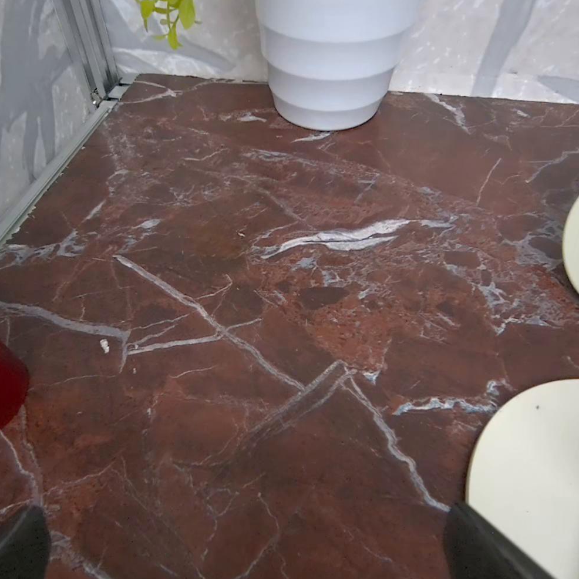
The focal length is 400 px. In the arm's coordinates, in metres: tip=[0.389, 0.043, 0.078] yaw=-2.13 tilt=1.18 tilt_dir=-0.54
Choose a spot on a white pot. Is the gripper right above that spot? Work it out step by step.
White pot: pixel (334, 2)
Where the gripper would land: (254, 575)
Offset right in the picture ≈ 0.054 m
Offset up in the picture ≈ 0.265 m
Picture right, in the arm's axes = (cos(yaw), sin(yaw)) = (cos(-2.13), sin(-2.13)) = (-0.531, -0.848)
Picture up, in the arm's axes = (-sin(yaw), cos(yaw)) = (0.848, -0.531)
Move = offset right × picture right + offset up × picture up = 0.054 × (-0.531, -0.848) + 0.265 × (0.848, -0.531) = (0.196, -0.187) m
Target = tip + move = (0.389, 0.043) + (0.196, -0.187) = (0.585, -0.144) m
Distance to move = √(0.196² + (-0.187)²) = 0.271 m
Lined up (within 0.02 m)? 0.271 ≥ 0.02, so no
